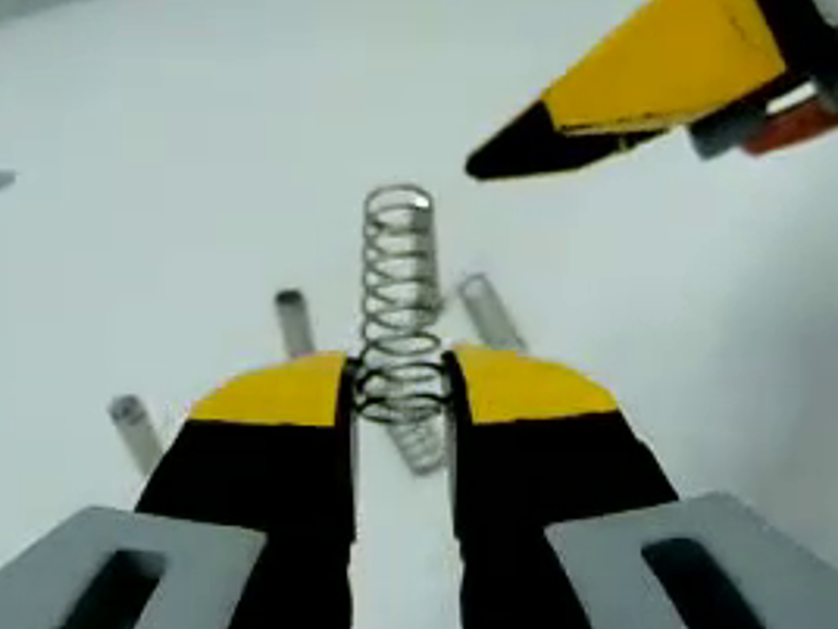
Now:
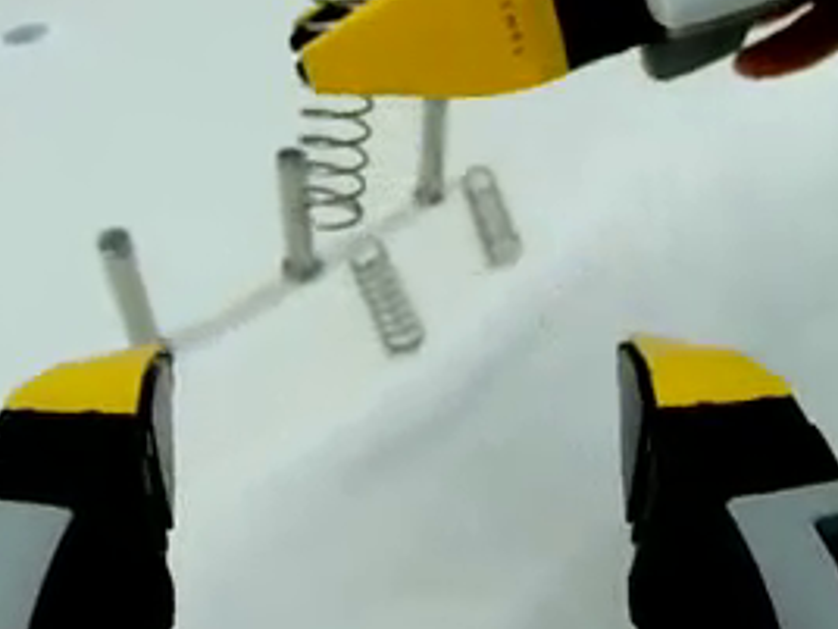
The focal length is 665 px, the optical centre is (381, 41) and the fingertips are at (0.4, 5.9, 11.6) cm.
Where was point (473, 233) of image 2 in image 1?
[476, 338]
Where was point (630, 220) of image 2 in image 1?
[638, 306]
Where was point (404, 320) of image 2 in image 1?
[427, 440]
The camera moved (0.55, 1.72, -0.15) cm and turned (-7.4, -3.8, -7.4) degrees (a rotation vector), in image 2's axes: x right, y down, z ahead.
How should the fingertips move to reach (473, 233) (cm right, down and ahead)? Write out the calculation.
Match in image 1: (476, 338)
Lens distortion: too large to triangulate
Estimated depth ≈ 28.3 cm
Right of the camera ≈ 4.1 cm
Down from the camera ≈ 8.4 cm
From the fingertips = (right, down, depth) − fingertips = (4.1, 8.4, 28.3) − (0.4, 5.9, 11.6) = (3.7, 2.5, 16.7) cm
Is that point where the fingertips would close? no
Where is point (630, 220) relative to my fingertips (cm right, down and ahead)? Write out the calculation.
Match in image 1: (638, 306)
Lens distortion: too large to triangulate
Estimated depth ≈ 28.7 cm
Right of the camera ≈ 11.6 cm
Down from the camera ≈ 8.3 cm
From the fingertips = (right, down, depth) − fingertips = (11.6, 8.3, 28.7) − (0.4, 5.9, 11.6) = (11.2, 2.4, 17.1) cm
Is that point where the fingertips would close? no
